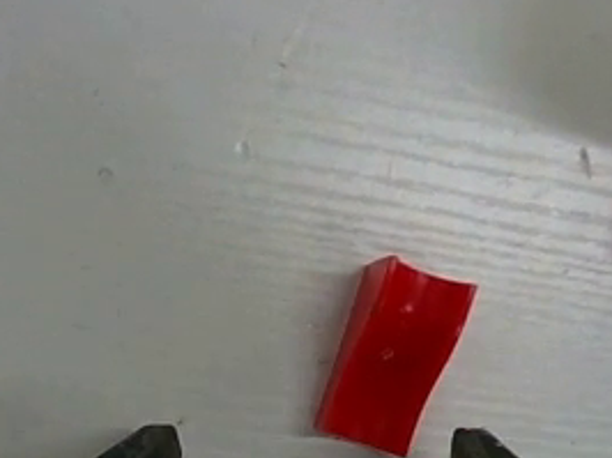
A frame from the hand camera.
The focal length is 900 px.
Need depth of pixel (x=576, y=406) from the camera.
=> 16.7 cm.
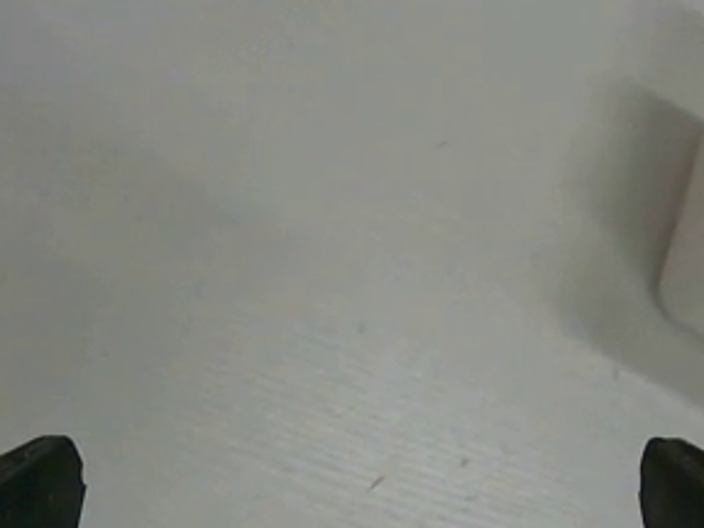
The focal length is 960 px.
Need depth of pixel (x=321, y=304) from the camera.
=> 27.9 cm.
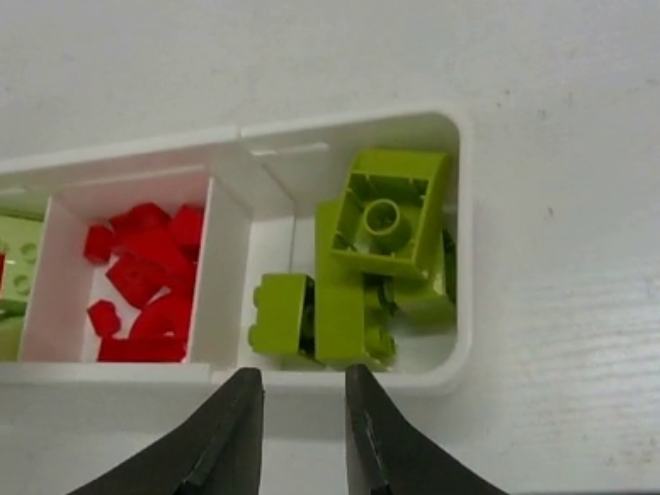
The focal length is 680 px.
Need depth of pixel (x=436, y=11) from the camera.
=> 32.2 cm.
